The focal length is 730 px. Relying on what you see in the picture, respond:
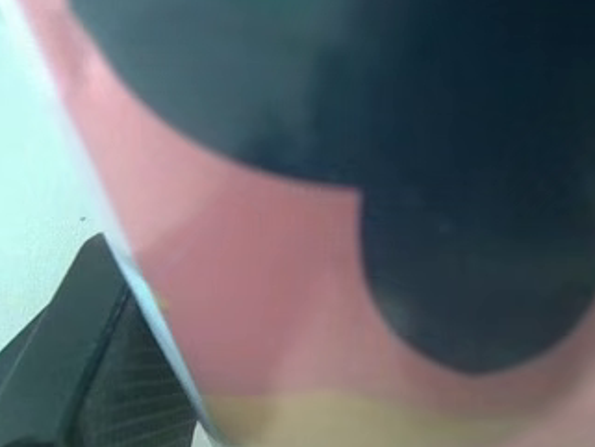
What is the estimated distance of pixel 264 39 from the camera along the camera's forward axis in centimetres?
4.3

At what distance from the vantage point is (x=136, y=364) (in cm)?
6.8

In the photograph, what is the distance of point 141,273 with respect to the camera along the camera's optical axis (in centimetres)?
6.0

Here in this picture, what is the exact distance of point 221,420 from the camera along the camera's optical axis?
0.222 feet

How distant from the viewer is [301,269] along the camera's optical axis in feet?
0.18

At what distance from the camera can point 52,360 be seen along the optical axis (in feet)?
0.21

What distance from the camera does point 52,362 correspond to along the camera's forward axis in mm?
64

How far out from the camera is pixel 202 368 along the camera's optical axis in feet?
0.21

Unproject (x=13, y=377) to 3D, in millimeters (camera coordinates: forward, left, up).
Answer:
(63, 23, -13)

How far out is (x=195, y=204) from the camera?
5.5 cm
